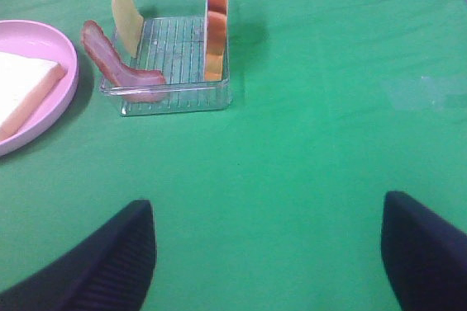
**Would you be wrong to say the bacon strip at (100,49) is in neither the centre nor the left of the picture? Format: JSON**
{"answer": "yes"}

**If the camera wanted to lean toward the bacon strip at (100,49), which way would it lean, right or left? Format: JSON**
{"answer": "left"}

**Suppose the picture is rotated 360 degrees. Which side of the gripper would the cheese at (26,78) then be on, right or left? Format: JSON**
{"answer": "left"}

